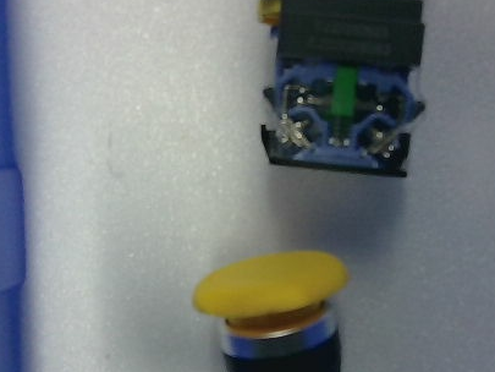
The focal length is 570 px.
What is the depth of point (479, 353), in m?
0.164
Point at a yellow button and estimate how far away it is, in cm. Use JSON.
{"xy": [290, 280], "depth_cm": 14.2}
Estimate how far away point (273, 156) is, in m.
0.130
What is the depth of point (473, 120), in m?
0.157
